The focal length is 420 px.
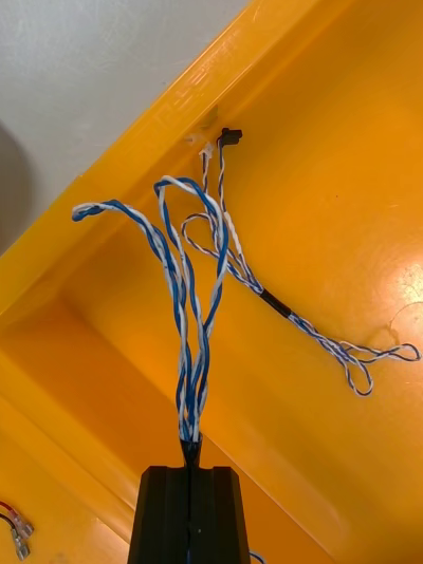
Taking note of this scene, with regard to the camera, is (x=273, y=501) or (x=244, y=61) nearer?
(x=244, y=61)

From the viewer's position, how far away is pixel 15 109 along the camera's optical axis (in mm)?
204

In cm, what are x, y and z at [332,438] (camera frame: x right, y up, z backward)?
(7.1, -9.2, -24.9)

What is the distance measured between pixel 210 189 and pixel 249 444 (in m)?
0.151

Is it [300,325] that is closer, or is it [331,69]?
[331,69]

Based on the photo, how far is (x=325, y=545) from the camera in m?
0.272

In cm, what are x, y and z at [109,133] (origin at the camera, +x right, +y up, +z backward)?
(-5.2, 7.5, -20.7)

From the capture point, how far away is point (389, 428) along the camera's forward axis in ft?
0.809

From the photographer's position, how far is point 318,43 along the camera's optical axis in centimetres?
19.3

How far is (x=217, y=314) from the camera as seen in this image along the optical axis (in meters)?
0.229

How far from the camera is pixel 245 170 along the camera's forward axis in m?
0.208

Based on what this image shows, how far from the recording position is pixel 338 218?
21.4 centimetres

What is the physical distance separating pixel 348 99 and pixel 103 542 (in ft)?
0.994

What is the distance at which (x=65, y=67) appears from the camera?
199mm

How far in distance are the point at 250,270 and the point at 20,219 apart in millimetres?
126

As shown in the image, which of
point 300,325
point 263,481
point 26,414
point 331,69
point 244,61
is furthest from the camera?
point 263,481

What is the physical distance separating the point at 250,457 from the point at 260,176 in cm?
16.5

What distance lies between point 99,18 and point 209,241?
0.391 feet

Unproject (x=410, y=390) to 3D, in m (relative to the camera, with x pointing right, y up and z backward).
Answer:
(0.112, -0.061, -0.240)

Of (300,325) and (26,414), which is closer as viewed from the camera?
(26,414)

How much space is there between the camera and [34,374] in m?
0.175

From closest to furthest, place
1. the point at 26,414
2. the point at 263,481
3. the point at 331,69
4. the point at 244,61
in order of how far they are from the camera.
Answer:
the point at 244,61 < the point at 26,414 < the point at 331,69 < the point at 263,481

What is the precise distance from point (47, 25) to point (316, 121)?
0.138 meters
